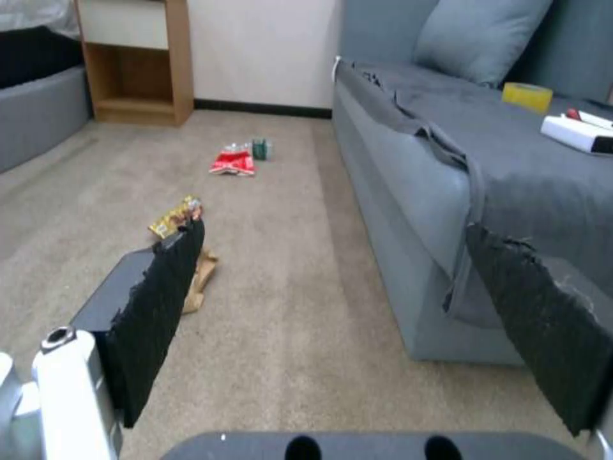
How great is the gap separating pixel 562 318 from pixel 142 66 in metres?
1.963

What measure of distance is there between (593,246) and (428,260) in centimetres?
22.7

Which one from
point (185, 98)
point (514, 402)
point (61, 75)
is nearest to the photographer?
point (514, 402)

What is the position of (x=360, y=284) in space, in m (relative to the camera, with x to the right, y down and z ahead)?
(0.133, 0.100, 0.774)

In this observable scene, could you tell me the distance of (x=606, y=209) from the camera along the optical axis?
1.462 ft

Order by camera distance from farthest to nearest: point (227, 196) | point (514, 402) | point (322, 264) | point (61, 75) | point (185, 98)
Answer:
point (185, 98) > point (61, 75) > point (227, 196) > point (322, 264) > point (514, 402)

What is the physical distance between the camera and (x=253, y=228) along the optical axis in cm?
92.1

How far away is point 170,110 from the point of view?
1530mm

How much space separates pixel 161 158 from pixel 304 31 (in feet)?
3.168

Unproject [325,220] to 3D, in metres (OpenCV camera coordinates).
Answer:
(0.060, -0.026, 0.995)

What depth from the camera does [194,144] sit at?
1.396 meters

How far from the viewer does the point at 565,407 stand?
3.11 inches

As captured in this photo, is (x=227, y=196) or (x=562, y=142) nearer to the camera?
(x=562, y=142)

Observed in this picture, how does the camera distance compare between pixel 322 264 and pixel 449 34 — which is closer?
pixel 322 264

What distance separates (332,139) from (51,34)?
4.134 ft

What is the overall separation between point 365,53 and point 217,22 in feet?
2.672

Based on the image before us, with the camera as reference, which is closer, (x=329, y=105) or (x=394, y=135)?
(x=394, y=135)

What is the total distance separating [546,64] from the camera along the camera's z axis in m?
1.075

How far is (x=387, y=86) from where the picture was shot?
2.839 feet

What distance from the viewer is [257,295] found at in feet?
2.336

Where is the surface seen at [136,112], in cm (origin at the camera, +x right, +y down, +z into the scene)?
(-84.3, -44.0, 152.3)

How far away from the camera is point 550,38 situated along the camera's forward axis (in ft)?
3.483

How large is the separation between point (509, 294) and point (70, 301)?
30.97 inches
